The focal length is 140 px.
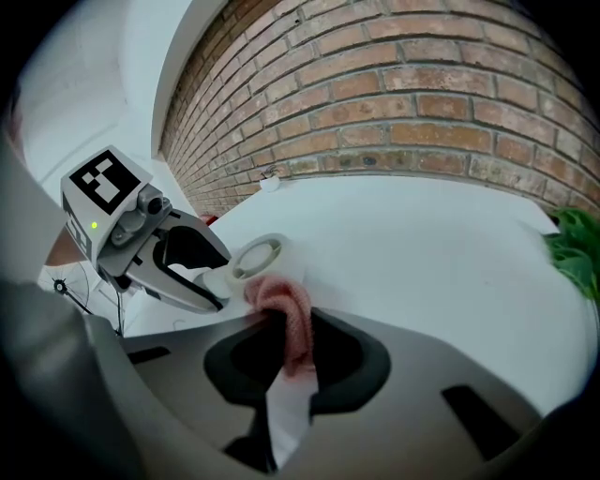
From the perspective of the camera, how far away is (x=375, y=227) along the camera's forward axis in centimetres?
17.4

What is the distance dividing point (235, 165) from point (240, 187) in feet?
0.384

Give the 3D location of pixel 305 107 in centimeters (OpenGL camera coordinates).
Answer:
(1.1, 32.9, -28.1)

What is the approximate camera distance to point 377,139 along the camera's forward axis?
25.3 cm

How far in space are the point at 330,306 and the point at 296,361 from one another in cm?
5.5

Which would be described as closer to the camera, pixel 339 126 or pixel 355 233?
pixel 355 233

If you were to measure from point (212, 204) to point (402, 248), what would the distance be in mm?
1273

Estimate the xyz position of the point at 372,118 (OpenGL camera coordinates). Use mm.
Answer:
(154, 255, -229)

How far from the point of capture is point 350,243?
167 mm

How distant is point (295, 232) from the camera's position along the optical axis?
0.722ft

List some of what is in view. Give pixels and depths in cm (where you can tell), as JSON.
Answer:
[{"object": "brick wall", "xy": [422, 104]}, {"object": "pink cloth", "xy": [286, 316], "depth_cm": 9.0}]

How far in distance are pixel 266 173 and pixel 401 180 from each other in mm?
336

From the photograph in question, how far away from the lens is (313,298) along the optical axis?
0.411 ft

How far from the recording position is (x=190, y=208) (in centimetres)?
156.2

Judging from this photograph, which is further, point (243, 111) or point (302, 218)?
point (243, 111)

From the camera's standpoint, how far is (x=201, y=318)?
136 millimetres

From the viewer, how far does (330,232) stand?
19.2 centimetres

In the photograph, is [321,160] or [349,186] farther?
[321,160]
